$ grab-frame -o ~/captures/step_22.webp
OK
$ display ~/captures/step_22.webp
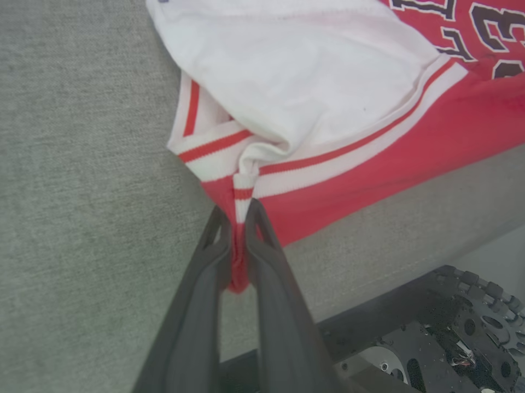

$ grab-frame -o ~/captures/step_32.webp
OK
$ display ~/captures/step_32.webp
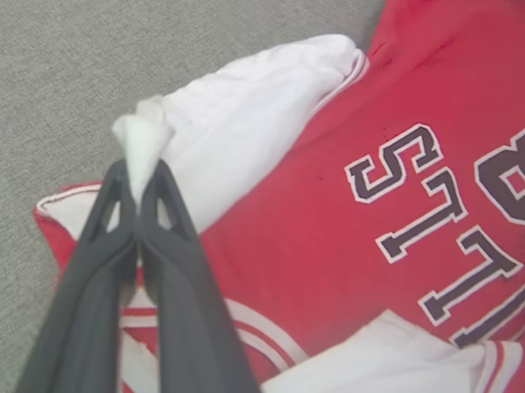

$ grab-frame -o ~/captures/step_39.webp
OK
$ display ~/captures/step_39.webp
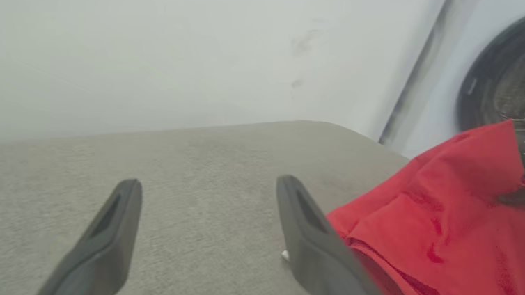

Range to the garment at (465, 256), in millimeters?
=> Approximately 269 millimeters.
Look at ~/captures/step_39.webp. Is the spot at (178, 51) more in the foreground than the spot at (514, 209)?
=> Nope.
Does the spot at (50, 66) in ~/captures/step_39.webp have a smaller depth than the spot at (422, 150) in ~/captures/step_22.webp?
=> Nope.
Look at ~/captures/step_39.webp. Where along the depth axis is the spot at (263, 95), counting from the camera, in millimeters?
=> Approximately 793 millimeters.
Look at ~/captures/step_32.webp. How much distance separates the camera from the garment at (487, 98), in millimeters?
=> Approximately 309 millimeters.
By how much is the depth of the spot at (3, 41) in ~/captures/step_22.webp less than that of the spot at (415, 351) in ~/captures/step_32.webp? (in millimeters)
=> 103 millimeters.
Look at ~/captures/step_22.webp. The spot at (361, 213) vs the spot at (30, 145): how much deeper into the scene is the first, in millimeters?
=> Approximately 53 millimeters.
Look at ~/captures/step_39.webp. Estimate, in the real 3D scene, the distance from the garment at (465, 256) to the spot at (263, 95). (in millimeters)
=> Approximately 583 millimeters.
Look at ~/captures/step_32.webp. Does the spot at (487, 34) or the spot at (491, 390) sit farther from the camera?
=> The spot at (487, 34).
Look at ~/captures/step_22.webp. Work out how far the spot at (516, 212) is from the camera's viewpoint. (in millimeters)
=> Approximately 205 millimeters.
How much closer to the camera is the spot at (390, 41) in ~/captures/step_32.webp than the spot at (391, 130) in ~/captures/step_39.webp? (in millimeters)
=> 946 millimeters.
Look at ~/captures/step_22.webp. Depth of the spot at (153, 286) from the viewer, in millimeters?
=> Approximately 119 millimeters.
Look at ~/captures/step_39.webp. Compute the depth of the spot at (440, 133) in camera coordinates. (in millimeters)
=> Approximately 1139 millimeters.
